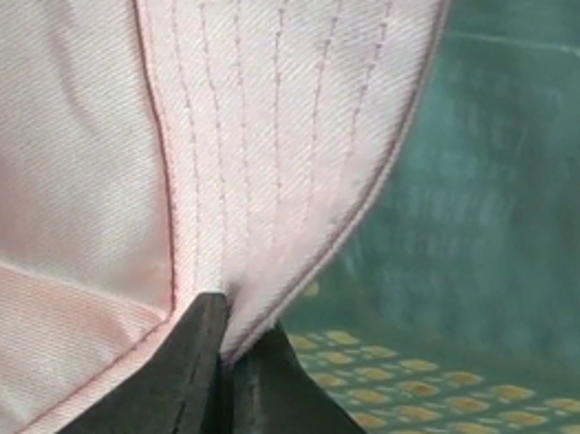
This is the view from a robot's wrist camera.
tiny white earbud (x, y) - Not in the image.
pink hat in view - 1.
